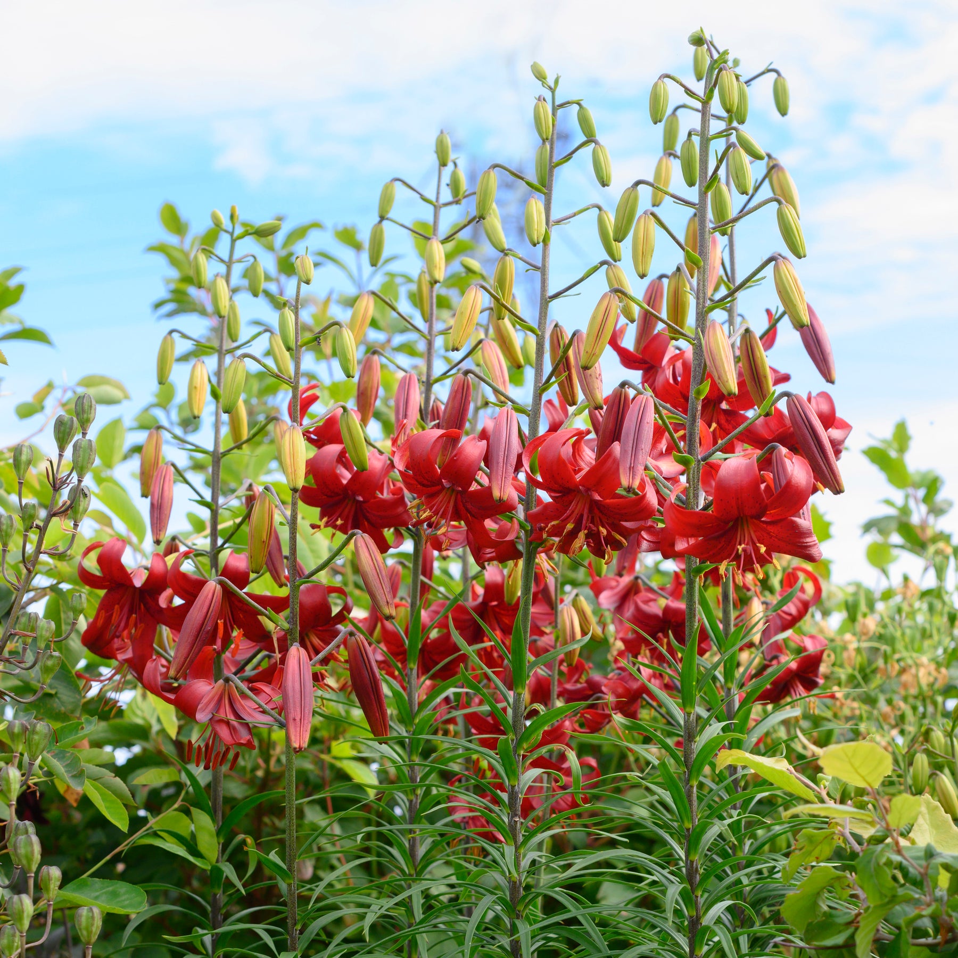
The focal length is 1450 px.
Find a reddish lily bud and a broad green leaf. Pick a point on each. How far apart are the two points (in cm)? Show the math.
Reddish lily bud: pixel (196, 628), depth ≈ 100.4 cm
Broad green leaf: pixel (766, 770), depth ≈ 85.9 cm
Difference in the image plane ≈ 37.3 cm
Depth difference = 100.4 − 85.9 = 14.5 cm
Distance = √(difference in the image plane² + depth difference²) = √(37.3² + 14.5²) = 40.0 cm
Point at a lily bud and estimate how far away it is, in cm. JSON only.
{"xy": [297, 696], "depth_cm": 97.4}
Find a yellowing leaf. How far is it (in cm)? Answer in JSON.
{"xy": [857, 762], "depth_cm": 80.9}
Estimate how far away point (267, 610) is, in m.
1.046
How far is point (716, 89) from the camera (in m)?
1.071
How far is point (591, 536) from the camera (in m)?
0.995
